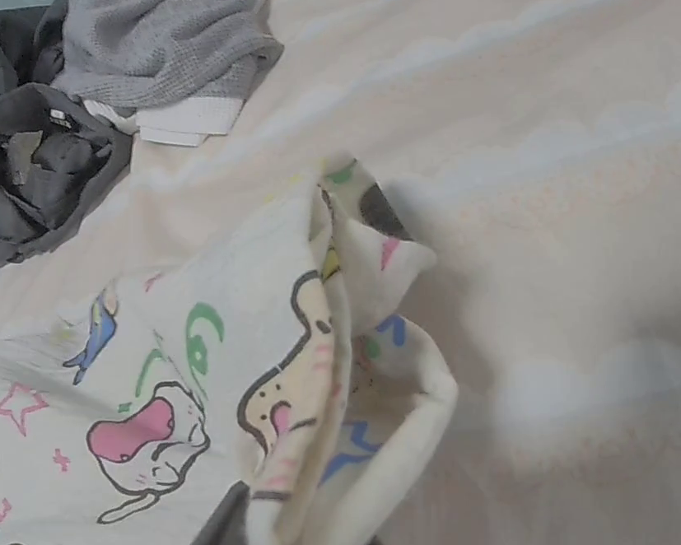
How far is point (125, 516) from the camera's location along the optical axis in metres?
0.096

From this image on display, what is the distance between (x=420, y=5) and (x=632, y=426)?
0.692ft

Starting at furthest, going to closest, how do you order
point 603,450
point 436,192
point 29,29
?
point 29,29 → point 436,192 → point 603,450

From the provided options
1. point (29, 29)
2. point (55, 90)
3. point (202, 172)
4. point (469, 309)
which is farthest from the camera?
point (29, 29)

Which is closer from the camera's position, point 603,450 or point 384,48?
point 603,450

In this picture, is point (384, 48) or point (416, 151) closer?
point (416, 151)

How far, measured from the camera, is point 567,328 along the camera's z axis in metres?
0.115

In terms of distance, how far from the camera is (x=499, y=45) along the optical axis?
16.7 cm

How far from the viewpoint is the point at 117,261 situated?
22.8cm

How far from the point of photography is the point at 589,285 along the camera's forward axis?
117 mm

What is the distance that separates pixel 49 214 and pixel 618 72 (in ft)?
1.124

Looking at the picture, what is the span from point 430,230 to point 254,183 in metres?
0.094

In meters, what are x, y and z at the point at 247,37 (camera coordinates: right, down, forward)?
(-0.054, -0.145, 0.236)

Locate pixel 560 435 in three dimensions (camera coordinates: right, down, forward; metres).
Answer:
(0.059, 0.042, 0.105)

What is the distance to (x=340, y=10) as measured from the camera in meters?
0.239

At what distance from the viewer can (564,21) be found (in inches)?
6.19

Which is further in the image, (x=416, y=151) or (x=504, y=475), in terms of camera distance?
(x=416, y=151)

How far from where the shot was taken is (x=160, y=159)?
9.94 inches

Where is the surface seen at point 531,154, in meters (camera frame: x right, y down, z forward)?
(0.067, -0.040, 0.140)

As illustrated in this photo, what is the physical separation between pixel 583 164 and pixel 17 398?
7.96 inches

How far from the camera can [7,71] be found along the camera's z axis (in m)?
0.279

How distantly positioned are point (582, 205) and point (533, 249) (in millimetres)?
22

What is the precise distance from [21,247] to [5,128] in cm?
9.6
